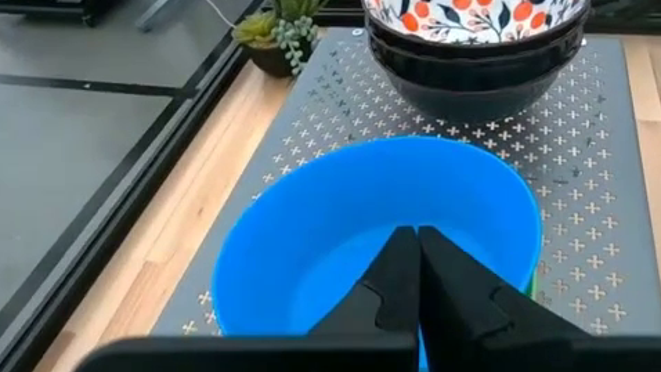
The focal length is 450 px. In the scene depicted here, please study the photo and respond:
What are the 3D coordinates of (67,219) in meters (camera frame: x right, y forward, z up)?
(-1.043, 1.901, -0.131)

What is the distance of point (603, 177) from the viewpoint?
9.04 inches

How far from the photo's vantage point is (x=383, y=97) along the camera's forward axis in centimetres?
31.0

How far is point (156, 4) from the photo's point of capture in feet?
9.815

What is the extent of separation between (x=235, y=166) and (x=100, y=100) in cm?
225.3

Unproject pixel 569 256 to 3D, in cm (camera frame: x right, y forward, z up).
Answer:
(11.6, 20.6, -3.4)

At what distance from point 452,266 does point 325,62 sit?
0.951ft

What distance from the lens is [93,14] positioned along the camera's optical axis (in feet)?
10.059

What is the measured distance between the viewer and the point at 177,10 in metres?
2.992

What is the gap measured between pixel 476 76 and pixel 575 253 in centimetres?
9.8

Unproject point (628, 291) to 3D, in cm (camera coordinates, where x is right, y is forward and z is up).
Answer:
(13.4, 18.8, -4.8)

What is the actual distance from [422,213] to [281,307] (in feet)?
0.245

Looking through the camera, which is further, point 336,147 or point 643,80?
point 643,80

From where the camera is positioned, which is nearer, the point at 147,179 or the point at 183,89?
the point at 147,179

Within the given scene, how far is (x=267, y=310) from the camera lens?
178mm

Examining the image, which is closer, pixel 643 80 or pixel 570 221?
pixel 570 221

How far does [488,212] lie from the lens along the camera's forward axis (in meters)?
0.179

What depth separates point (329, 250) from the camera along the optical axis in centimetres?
20.7

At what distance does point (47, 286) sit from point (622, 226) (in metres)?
0.475

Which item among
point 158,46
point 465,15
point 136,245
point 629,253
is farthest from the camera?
point 158,46

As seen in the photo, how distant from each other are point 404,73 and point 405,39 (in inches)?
0.86

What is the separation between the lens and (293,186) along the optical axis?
0.659 feet

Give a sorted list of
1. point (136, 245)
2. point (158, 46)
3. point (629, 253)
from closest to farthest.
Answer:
point (629, 253) < point (136, 245) < point (158, 46)
